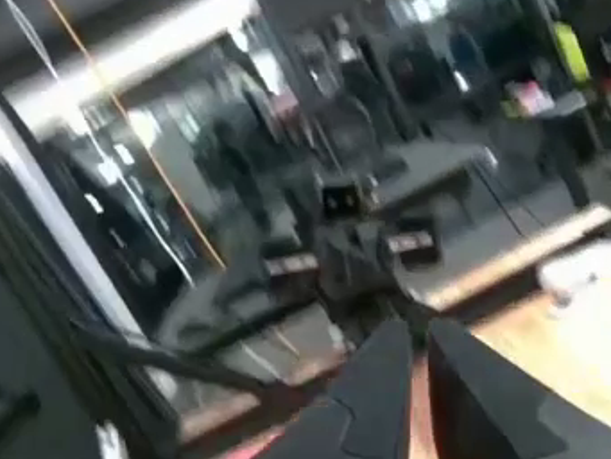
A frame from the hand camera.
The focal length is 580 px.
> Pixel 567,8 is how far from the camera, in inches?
88 in
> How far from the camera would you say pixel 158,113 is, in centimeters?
374 cm
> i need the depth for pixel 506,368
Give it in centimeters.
8 cm
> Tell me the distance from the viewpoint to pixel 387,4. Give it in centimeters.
349 cm
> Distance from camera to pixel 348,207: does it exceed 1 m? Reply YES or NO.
NO
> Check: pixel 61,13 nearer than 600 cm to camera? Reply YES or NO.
YES
